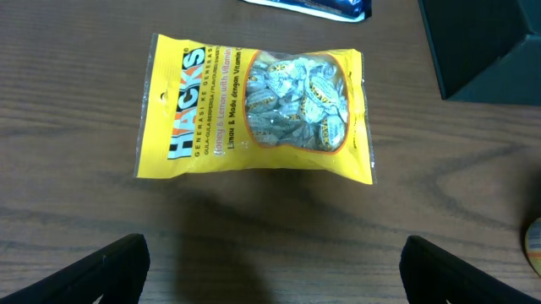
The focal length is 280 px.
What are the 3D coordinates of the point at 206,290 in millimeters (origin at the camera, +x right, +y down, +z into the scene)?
(-43, 90, 176)

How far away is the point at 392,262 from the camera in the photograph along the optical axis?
7.60 inches

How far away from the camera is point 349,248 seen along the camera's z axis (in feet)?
0.635

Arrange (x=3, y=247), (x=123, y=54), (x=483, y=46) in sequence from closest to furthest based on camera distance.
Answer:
(x=3, y=247) < (x=483, y=46) < (x=123, y=54)

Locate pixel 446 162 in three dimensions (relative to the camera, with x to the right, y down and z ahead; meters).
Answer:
(0.143, 0.008, 0.224)

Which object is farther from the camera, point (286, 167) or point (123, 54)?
point (123, 54)

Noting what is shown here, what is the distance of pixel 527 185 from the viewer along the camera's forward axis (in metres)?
0.223

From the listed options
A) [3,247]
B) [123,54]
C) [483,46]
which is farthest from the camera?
[123,54]

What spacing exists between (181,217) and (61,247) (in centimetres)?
7.8

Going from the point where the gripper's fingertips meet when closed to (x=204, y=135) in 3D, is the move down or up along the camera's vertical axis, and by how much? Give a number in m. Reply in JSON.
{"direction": "up", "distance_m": 0.045}

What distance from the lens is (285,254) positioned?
0.188 m

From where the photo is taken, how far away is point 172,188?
197mm

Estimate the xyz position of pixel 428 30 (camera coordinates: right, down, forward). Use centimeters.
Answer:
(15.5, -12.1, 26.9)

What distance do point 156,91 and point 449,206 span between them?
23.9 cm

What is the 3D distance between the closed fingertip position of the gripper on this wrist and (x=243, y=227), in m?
0.101

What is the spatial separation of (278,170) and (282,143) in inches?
1.21

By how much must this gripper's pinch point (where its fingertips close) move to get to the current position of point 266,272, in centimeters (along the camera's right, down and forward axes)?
(-0.3, 4.7, 8.8)

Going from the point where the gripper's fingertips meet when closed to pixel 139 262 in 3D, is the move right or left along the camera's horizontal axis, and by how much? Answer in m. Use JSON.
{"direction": "left", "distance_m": 0.044}

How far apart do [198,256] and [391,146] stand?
0.170m

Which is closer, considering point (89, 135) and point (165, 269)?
point (165, 269)

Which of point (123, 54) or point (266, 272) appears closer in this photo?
point (266, 272)

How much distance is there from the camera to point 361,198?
20.7cm

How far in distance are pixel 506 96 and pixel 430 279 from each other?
237 millimetres

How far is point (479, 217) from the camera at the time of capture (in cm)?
21.0

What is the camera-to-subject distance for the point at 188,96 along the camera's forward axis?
0.651 ft

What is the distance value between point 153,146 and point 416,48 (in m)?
0.253

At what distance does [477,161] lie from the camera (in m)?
0.227
